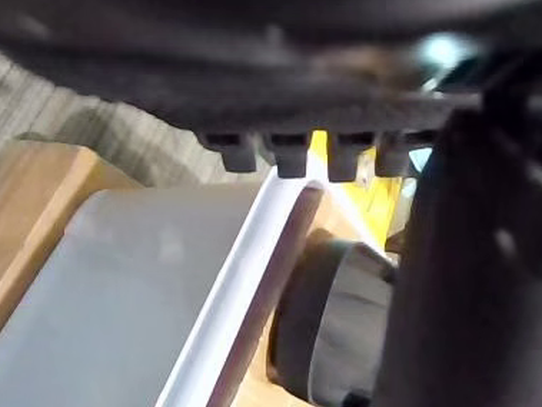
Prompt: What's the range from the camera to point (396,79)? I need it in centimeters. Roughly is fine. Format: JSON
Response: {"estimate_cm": 5}

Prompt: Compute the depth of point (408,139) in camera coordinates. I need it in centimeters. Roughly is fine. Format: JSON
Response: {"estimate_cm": 9}

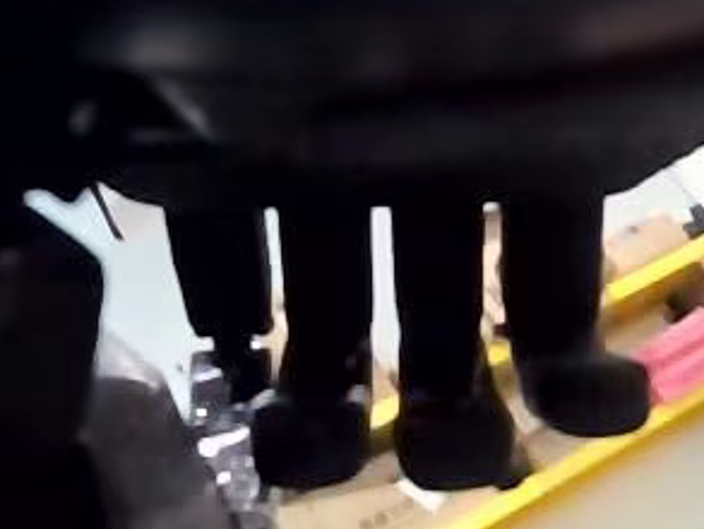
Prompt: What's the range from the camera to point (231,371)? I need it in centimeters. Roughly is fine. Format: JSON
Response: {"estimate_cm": 14}

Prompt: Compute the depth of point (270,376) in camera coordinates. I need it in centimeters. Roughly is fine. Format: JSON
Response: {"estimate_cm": 14}

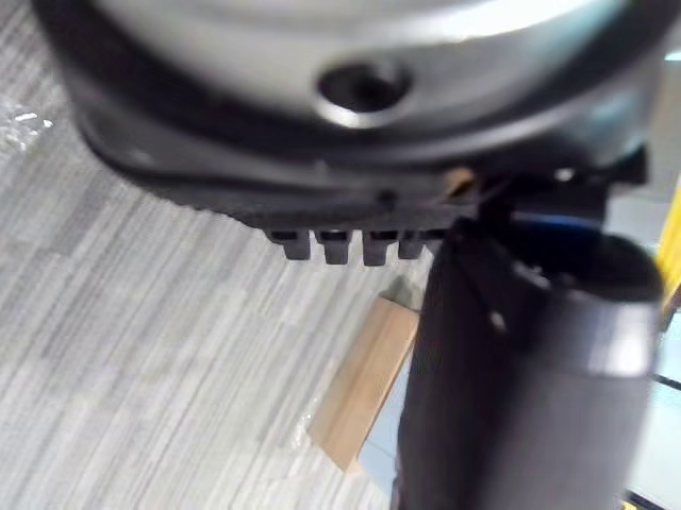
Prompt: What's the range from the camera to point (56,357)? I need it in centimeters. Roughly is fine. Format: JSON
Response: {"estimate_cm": 63}

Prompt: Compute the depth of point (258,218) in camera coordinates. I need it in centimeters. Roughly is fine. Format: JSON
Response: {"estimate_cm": 8}

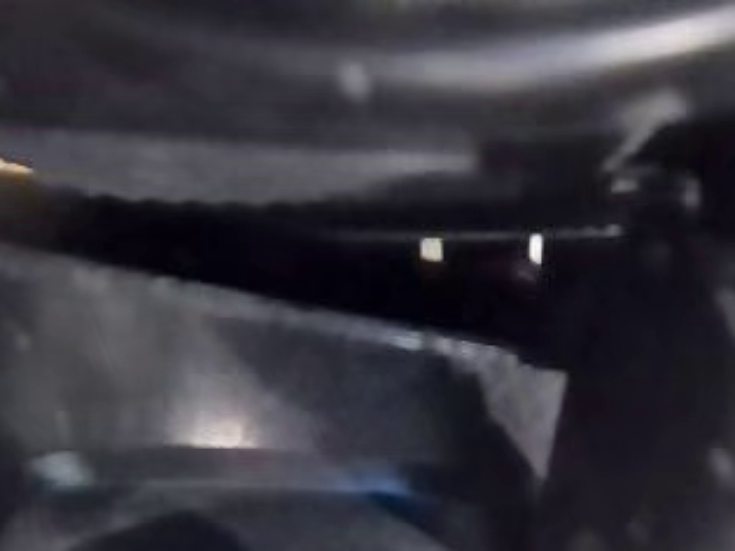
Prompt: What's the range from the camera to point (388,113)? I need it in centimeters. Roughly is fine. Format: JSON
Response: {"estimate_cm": 5}

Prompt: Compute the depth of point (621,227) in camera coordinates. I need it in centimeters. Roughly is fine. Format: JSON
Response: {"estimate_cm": 6}

